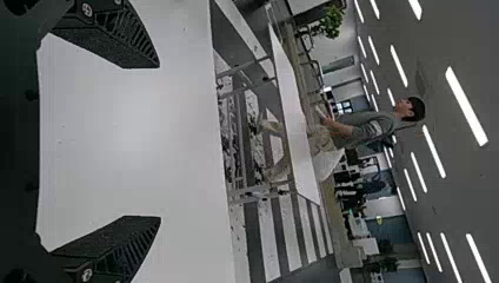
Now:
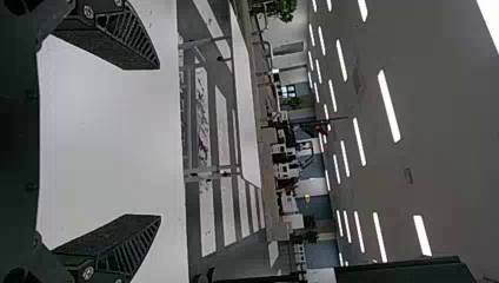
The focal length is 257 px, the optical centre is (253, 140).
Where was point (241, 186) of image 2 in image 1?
[303, 206]
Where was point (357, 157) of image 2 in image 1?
[433, 168]
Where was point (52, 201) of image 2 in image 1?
[85, 194]
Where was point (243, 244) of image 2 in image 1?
[309, 271]
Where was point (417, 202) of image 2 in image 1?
out of view
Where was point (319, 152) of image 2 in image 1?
[387, 168]
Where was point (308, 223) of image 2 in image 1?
[385, 248]
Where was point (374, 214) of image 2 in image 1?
[468, 235]
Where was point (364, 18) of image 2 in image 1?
[418, 17]
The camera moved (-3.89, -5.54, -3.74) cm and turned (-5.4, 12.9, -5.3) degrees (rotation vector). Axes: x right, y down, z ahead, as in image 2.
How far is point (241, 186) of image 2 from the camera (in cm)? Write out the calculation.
In image 1: (303, 206)
Lens distortion: small
Corrected for the turn = (303, 206) rotated by (5.4, -12.9, 5.3) degrees = (239, 181)
Disparity in y = 181 - 186 = -5 px, too small to triangulate
Depth by eye ≈ 452.4 cm
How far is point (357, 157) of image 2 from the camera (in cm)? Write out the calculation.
In image 1: (433, 168)
Lens distortion: small
Corrected for the turn = (433, 168) rotated by (5.4, -12.9, 5.3) degrees = (355, 154)
Disparity in y = 154 - 157 = -3 px, too small to triangulate
Depth by eye ≈ 707.7 cm
